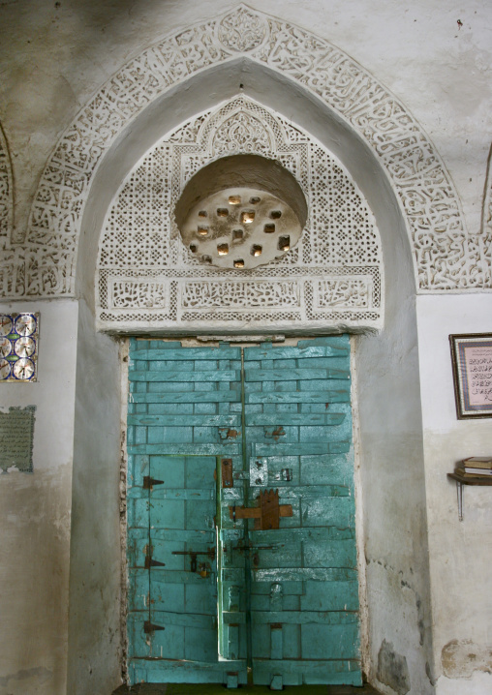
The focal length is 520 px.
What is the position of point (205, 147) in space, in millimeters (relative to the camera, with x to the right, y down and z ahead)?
(-253, -1257, 3299)

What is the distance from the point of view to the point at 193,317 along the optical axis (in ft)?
10.5

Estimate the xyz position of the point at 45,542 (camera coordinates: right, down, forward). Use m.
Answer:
(-1.05, 1.02, 2.74)

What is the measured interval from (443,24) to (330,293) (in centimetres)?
160

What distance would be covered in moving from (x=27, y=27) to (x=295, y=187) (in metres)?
1.77

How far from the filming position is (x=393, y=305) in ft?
10.1

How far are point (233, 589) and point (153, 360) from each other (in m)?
1.51

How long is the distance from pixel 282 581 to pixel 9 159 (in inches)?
117

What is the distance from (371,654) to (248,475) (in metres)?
1.30

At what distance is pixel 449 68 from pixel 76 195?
2.21 metres

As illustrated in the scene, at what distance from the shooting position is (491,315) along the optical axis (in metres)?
2.84

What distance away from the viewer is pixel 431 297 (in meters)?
2.87

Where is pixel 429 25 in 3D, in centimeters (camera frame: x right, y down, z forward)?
(102, -179, 292)

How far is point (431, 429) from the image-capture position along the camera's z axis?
109 inches

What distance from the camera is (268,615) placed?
3199 millimetres

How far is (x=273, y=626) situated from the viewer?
3.20m

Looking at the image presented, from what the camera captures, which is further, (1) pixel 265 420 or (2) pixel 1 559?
(1) pixel 265 420

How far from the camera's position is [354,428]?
133 inches

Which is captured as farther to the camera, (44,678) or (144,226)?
(144,226)

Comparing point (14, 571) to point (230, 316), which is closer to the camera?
point (14, 571)

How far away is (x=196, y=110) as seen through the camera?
10.8ft
